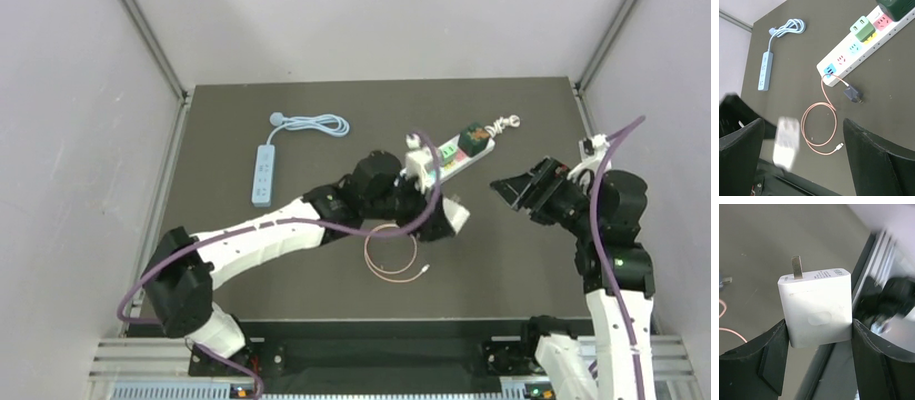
**Question:** How much farther off is the white power strip seen at <869, 45> than pixel <891, 157>? Answer in cm.
**Answer:** About 31.6 centimetres.

**Question:** I need to know: is pixel <882, 113> over 20 centimetres from the camera? Yes or no?
**Answer:** Yes.

**Question:** Tell me the distance between the camera and the green adapter seen at <861, 28>. Answer in cm.
**Answer:** About 35.2 centimetres.

**Question:** Along the viewing direction, how far away is pixel <823, 152>? Answer in cm.
**Answer:** About 44.1 centimetres.

**Question:** Give me the range from the camera to pixel <876, 112>. Answer in cm.
**Answer:** About 37.2 centimetres.

